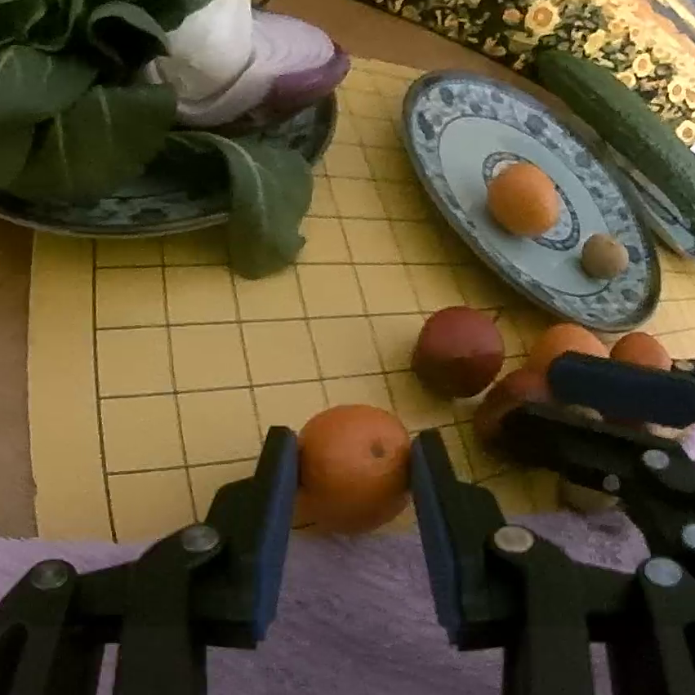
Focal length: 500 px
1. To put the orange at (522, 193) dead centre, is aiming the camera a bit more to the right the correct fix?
Yes.
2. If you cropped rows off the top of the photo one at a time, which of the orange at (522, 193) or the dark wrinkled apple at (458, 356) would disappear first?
The orange.
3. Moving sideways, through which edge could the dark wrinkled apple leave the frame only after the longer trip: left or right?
Left.
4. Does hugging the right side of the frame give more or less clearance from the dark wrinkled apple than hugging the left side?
Less.
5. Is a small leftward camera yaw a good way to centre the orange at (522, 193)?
No.
